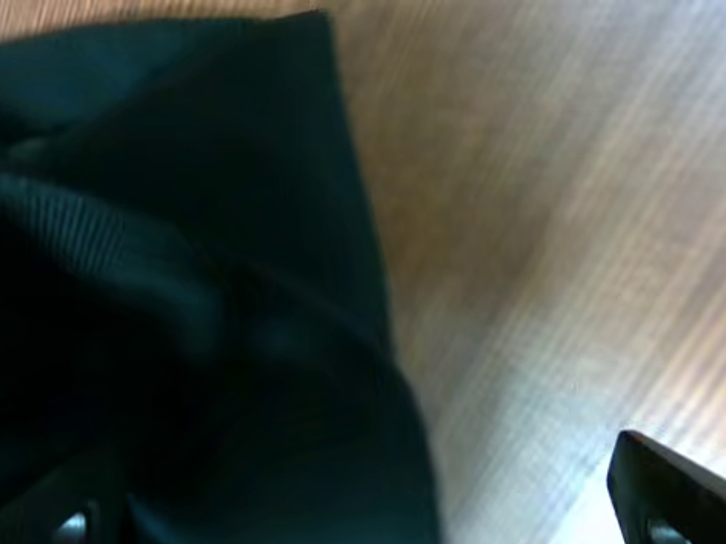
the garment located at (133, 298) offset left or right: Left by 3 inches.
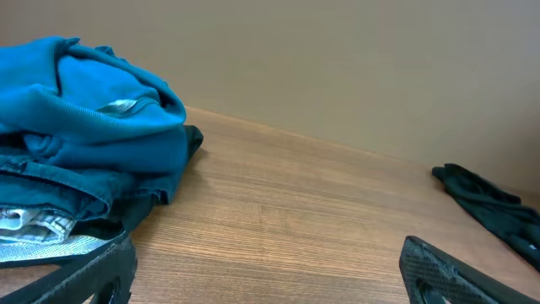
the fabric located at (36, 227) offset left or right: Left by 7 inches.
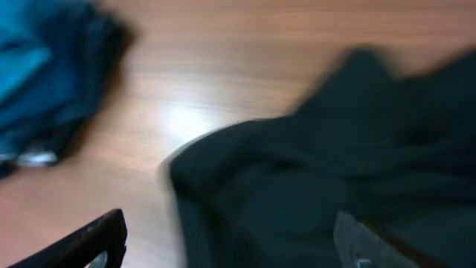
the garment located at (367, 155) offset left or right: Right by 5 inches.
